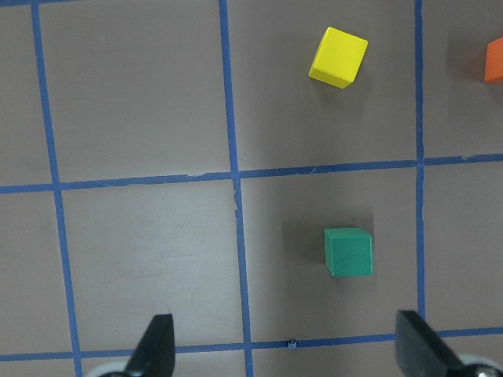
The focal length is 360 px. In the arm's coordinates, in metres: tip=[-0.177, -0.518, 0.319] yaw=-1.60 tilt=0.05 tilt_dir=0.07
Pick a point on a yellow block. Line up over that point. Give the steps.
Yellow block: at (341, 50)
Going straight down, the gripper lands at: (266, 217)
Offset right in the picture ≈ 0.087 m
Offset up in the picture ≈ 0.198 m
Picture right, in the arm's axes = (cos(yaw), sin(yaw)) = (cos(-1.60), sin(-1.60)) = (-0.029, -1.000)
Picture up, in the arm's axes = (-sin(yaw), cos(yaw)) = (1.000, -0.029)
Move = offset right * picture right + offset up * picture up = 0.087 * (-0.029, -1.000) + 0.198 * (1.000, -0.029) = (0.195, -0.093) m
New position = tip + move = (-0.177, -0.518) + (0.195, -0.093) = (0.018, -0.611) m
Distance to move = sqrt(0.195^2 + (-0.093)^2) = 0.216 m
Lined up before the move (within 0.02 m)? 0.216 >= 0.02, so no
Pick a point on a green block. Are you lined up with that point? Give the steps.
Green block: at (348, 245)
Going straight down, the gripper lands at: (266, 217)
Offset right in the picture ≈ 0.097 m
Offset up in the picture ≈ -0.029 m
Picture right, in the arm's axes = (cos(yaw), sin(yaw)) = (cos(-1.60), sin(-1.60)) = (-0.029, -1.000)
Picture up, in the arm's axes = (-sin(yaw), cos(yaw)) = (1.000, -0.029)
Move = offset right * picture right + offset up * picture up = 0.097 * (-0.029, -1.000) + (-0.029) * (1.000, -0.029) = (-0.032, -0.096) m
New position = tip + move = (-0.177, -0.518) + (-0.032, -0.096) = (-0.209, -0.614) m
Distance to move = sqrt((-0.032)^2 + (-0.096)^2) = 0.101 m
Lined up (within 0.02 m)? 0.101 >= 0.02, so no
